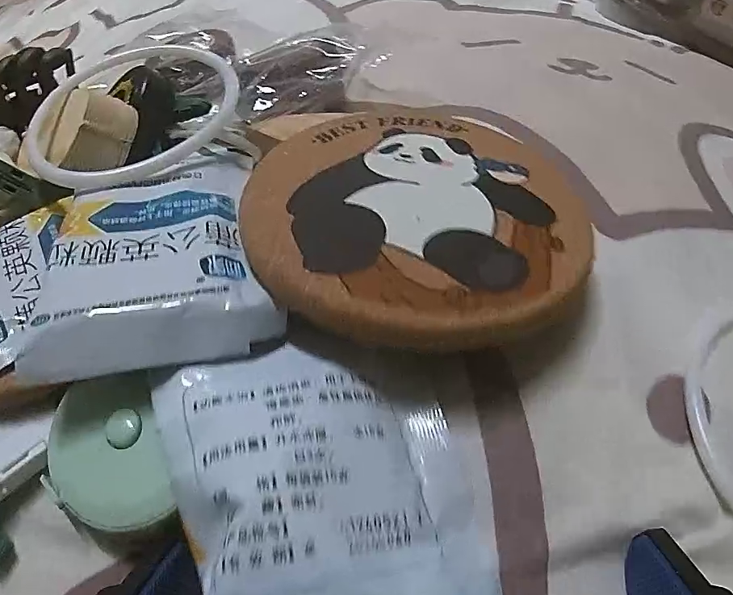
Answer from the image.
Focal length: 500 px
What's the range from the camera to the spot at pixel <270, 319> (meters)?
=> Approximately 0.115 m
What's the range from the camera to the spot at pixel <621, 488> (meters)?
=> Approximately 0.097 m
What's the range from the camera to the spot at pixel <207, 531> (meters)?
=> Approximately 0.082 m
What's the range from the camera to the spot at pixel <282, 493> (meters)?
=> Approximately 0.085 m
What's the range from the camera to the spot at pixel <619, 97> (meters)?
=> Approximately 0.221 m
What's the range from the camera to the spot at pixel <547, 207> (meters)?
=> Approximately 0.130 m
